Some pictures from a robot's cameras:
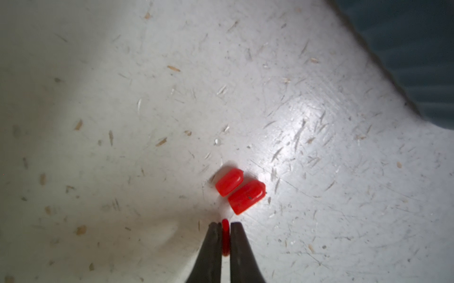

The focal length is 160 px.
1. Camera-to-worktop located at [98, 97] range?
around 3.1 inches
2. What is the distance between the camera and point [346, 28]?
around 3.8 inches
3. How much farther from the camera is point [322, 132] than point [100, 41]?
around 1.2 inches
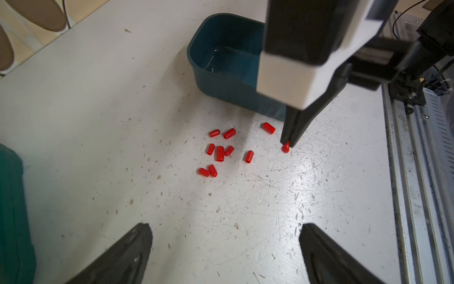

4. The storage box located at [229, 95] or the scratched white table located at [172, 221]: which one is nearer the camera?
the scratched white table
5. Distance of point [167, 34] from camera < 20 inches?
yes
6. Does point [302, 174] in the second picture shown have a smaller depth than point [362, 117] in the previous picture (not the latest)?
no
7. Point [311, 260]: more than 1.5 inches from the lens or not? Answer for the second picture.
yes
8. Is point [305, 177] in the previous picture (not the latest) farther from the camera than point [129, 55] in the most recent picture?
no
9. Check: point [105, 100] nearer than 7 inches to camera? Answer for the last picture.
no
